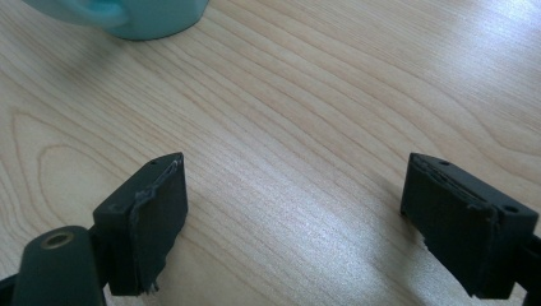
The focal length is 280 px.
point x=420, y=126 observed depth:
120 millimetres
point x=400, y=38 distance from viewpoint:
147 millimetres
deeper of point x=308, y=19 and point x=299, y=202:
point x=308, y=19
point x=49, y=188 depth from viewpoint:
108 millimetres
true distance point x=299, y=202 to point x=400, y=38:
107 millimetres
dist point x=402, y=158 to point x=308, y=19:
94 millimetres
